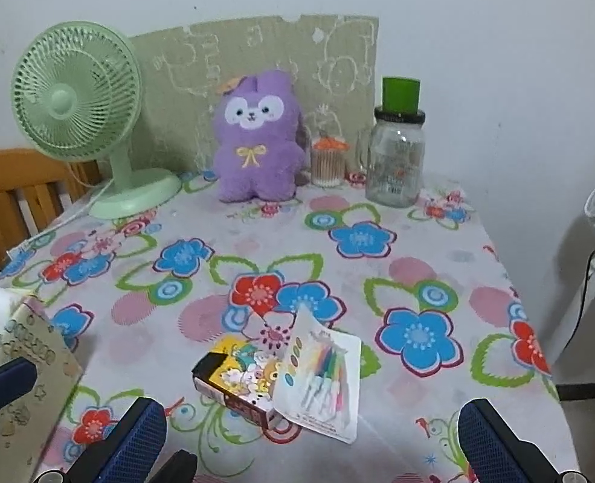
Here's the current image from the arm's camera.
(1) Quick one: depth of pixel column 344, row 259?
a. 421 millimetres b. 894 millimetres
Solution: a. 421 millimetres
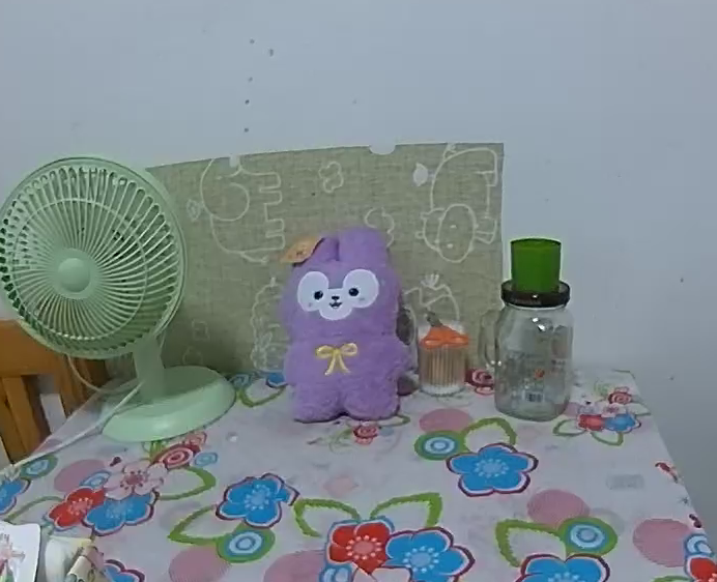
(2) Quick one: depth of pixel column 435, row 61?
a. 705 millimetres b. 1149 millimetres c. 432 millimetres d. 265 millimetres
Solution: a. 705 millimetres
